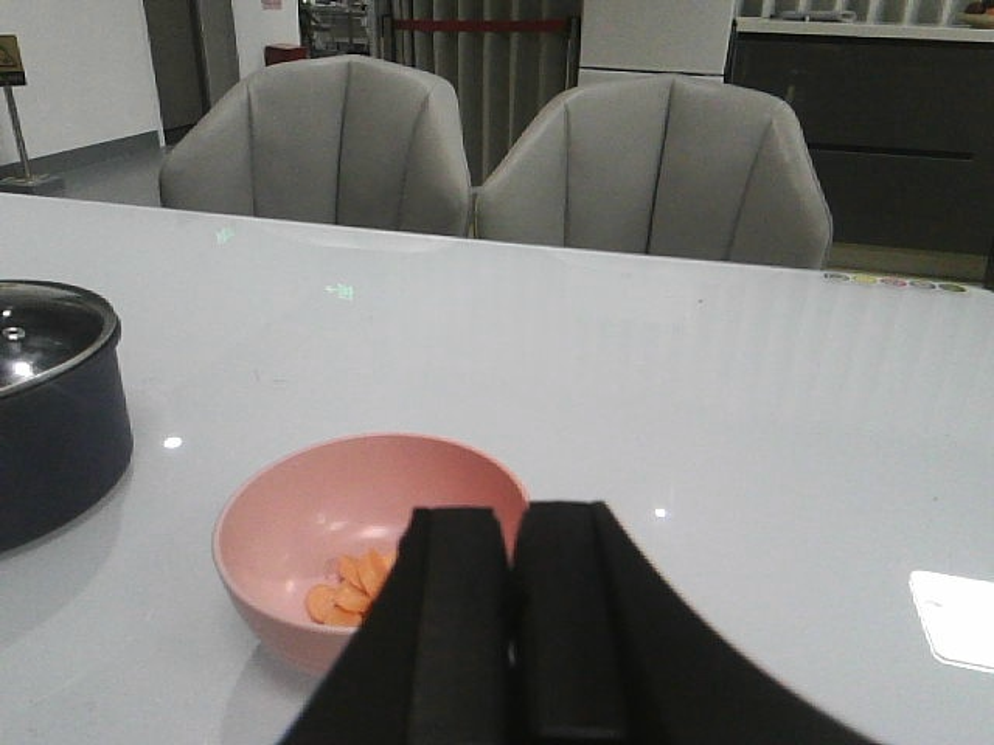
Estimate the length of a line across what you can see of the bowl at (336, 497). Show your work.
Physical size ~ 13.2 cm
Opposite edges: (237, 606), (481, 452)
Size in pixels = sqrt((481 - 237)**2 + (606 - 452)**2) = 289 px
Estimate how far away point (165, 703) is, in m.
0.311
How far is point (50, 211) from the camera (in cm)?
96.2
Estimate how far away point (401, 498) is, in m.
0.405
